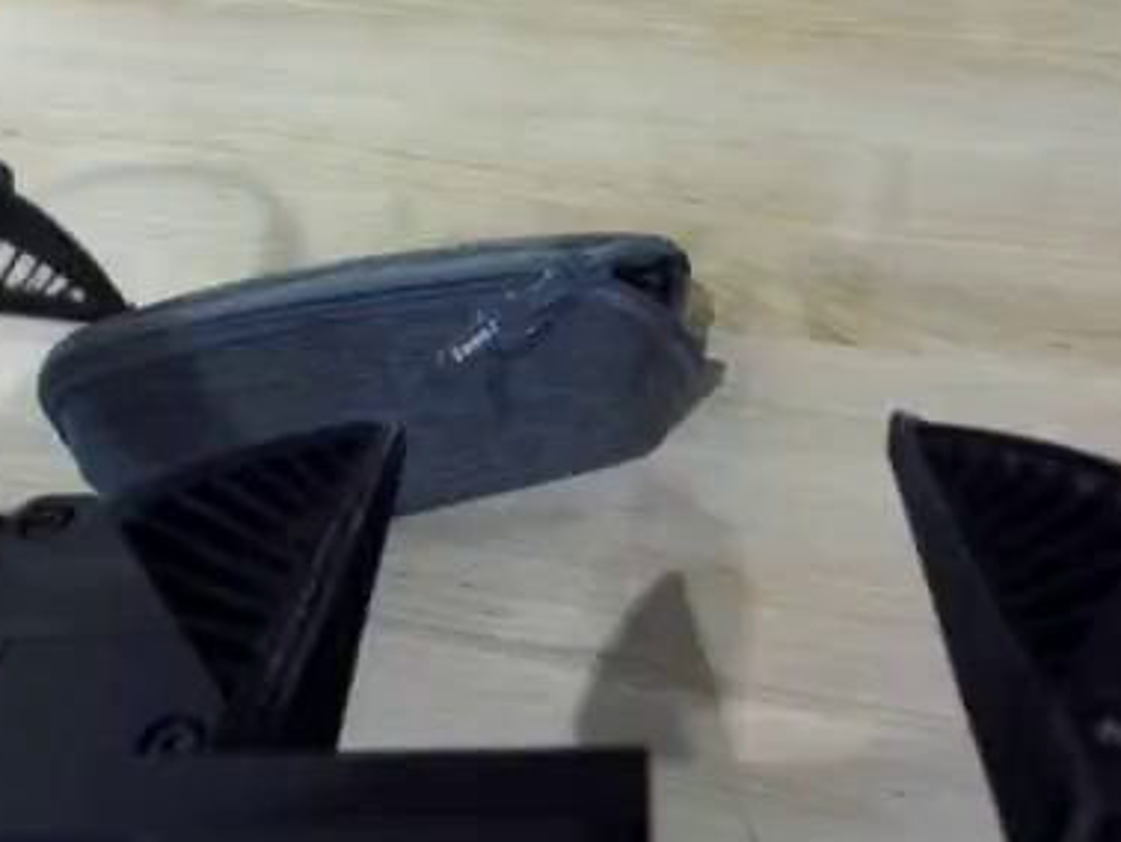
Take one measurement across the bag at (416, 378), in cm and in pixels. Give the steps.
Actual size: about 22.5 cm
Edges: (65, 446), (688, 327)
Size in pixels = sqrt((688 - 65)^2 + (446 - 327)^2) = 634 px
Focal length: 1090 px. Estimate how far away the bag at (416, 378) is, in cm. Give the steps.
Distance from the camera = focal length * actual size / size in pixels = 1090 * 22.5 / 634 = 38.7 cm
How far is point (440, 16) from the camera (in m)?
0.508
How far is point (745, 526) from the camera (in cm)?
40.3
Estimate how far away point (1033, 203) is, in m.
0.437
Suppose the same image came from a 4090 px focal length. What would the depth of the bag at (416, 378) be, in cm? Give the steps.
Distance from the camera = focal length * actual size / size in pixels = 4090 * 22.5 / 634 = 145.1 cm
